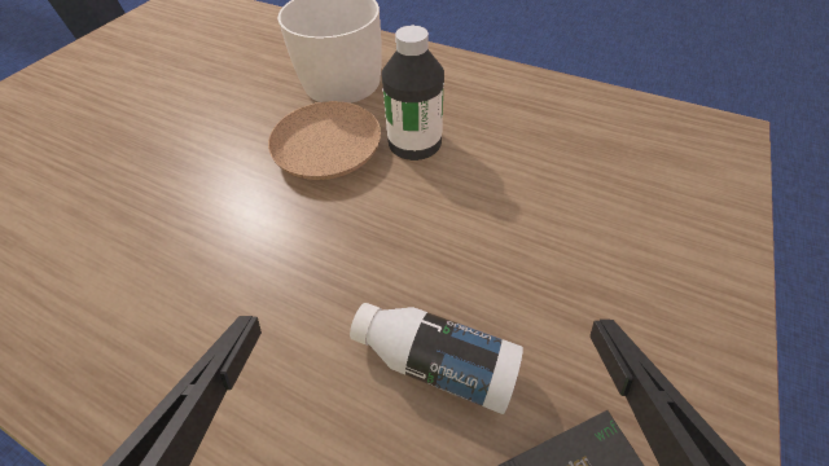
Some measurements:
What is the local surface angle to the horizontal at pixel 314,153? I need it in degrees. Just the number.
0
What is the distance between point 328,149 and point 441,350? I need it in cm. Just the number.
28.1
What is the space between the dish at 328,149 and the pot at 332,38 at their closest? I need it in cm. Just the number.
1.8
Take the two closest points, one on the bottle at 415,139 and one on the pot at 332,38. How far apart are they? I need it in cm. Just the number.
7.0
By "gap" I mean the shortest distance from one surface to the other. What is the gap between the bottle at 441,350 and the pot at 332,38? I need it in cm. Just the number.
29.6
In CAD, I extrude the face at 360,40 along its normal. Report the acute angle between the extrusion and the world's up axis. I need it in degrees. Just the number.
89
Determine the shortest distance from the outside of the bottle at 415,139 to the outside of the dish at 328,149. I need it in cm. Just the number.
0.7
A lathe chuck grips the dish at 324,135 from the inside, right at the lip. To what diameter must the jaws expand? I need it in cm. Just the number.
12.4
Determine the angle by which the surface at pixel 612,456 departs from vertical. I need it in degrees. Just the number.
90
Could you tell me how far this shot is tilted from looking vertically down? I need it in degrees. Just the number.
36
